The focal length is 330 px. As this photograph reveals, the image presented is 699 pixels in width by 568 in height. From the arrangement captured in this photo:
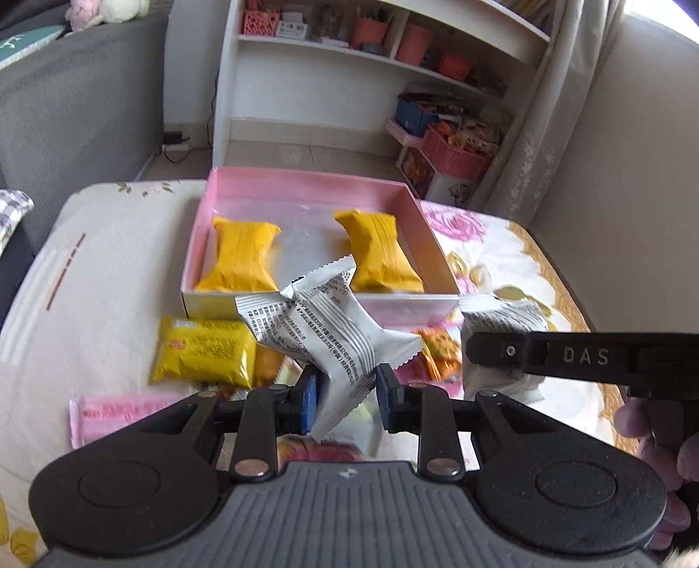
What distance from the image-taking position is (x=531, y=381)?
16.2cm

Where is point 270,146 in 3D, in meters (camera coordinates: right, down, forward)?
(-0.296, -0.583, 1.142)

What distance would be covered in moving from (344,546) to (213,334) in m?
0.23

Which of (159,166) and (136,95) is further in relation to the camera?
(159,166)

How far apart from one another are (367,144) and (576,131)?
2.736ft

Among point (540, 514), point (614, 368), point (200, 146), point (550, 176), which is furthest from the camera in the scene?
point (200, 146)

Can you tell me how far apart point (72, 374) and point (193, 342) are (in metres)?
0.12

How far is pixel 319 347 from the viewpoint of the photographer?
0.14 meters

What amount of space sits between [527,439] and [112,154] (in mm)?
859

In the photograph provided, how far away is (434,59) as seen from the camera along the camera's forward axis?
89.5 cm

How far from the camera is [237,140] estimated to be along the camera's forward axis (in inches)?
43.91

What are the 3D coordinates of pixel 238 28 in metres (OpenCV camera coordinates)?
(-0.299, -0.743, 0.629)

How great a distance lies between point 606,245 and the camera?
746mm

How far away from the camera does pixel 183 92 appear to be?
34.20 inches

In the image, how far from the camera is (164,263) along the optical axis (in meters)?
0.29

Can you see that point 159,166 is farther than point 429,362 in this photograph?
Yes

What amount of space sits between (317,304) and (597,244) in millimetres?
1017

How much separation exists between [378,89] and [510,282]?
1.03 metres

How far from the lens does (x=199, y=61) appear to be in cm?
80.1

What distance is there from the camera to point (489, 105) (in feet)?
3.17

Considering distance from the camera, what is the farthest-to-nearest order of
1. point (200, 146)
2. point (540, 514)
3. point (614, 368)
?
point (200, 146) > point (614, 368) > point (540, 514)

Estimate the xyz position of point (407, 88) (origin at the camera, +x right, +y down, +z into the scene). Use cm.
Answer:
(23.8, -82.1, 107.1)

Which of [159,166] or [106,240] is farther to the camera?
[159,166]
